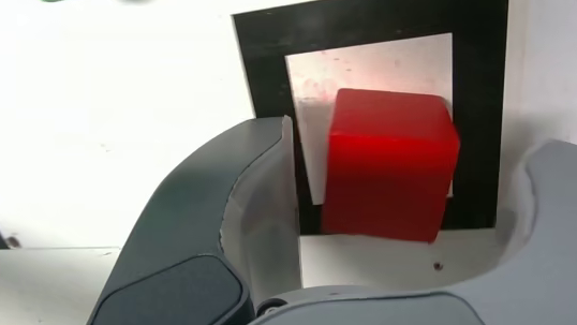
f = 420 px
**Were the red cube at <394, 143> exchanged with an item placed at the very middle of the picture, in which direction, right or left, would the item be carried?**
right

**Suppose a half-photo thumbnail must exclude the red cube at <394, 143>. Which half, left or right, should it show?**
left

